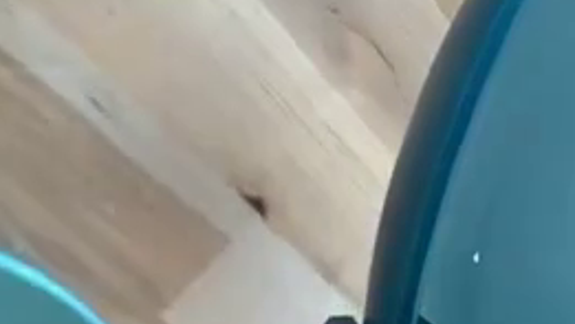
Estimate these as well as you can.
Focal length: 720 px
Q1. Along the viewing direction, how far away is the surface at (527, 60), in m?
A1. 0.119 metres

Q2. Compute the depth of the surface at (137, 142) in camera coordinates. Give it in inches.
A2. 8.2 inches

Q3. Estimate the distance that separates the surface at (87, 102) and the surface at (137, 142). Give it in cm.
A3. 1.8 centimetres

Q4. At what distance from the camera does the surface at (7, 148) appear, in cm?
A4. 19.5 centimetres

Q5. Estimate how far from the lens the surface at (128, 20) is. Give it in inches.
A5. 7.8 inches

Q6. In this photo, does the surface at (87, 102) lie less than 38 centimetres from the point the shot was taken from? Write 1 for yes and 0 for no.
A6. 1

